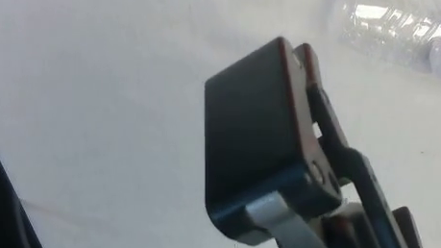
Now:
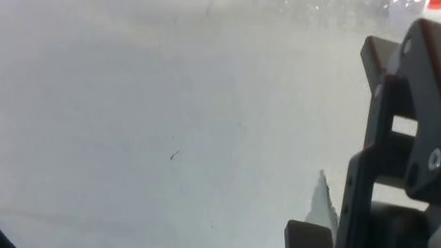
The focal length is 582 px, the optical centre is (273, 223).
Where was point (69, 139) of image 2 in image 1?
[125, 146]
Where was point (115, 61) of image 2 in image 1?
[186, 77]
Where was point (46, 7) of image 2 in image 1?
[138, 22]
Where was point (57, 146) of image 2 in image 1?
[111, 151]
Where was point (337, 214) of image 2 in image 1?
hidden
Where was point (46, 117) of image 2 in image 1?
[110, 123]
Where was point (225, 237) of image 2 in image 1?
out of view
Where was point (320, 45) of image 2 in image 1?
[365, 82]
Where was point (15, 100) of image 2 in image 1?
[86, 103]
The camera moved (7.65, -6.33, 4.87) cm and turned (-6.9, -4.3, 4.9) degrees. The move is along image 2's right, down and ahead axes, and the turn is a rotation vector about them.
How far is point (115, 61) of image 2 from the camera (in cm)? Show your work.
In image 1: (186, 77)
Lens distortion: small
With the camera's turn undone = (186, 77) rotated by (6.9, 4.3, -4.9) degrees = (212, 8)
Parallax in x = 212 - 115 = 97 px
Pixels from centre = 212 - 273 = -61 px
Depth = (focal length * move right - pixels from centre * move ahead) / parallax = (582 * 7.65 - (-61) * 4.87) / 97 = (4452.3 - (-297.07)) / 97 = 4749.37 / 97 = 49.0 cm
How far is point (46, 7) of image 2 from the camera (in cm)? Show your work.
In image 1: (138, 22)
Lens distortion: small
With the camera's turn undone = (138, 22) rotated by (6.9, 4.3, -4.9) degrees = (158, -45)
Parallax in x = 158 - 46 = 112 px
Pixels from centre = 158 - 273 = -115 px
Depth = (focal length * move right - pixels from centre * move ahead) / parallax = (582 * 7.65 - (-115) * 4.87) / 112 = (4452.3 - (-560.05)) / 112 = 5012.35 / 112 = 44.8 cm
